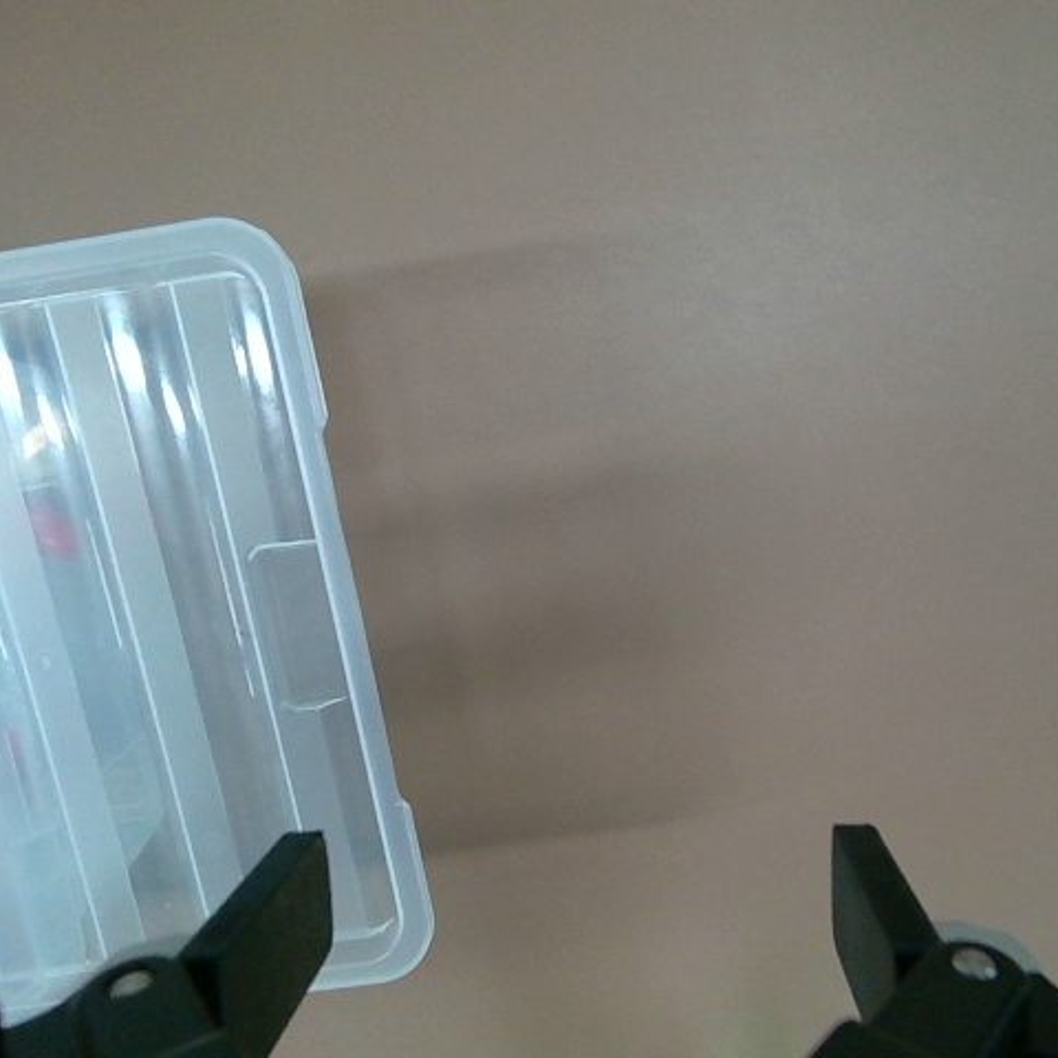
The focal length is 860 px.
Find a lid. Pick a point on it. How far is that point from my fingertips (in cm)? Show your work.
Where the fingertips would meet: at (581, 843), depth ≈ 16.4 cm
Lid: at (126, 640), depth ≈ 43.2 cm
Ahead = object depth - fingertip depth = 43.2 - 16.4 = 26.8 cm
Right of the fingertips ≈ -25.0 cm
Down from the fingertips ≈ -0.5 cm
Straight-line distance = sqrt(ahead^2 + right^2 + down^2) = sqrt(26.8^2 + (-25.0)^2 + (-0.5)^2) = 36.7 cm
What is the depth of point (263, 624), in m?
0.424
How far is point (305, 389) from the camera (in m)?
0.393
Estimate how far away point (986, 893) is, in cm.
63.6
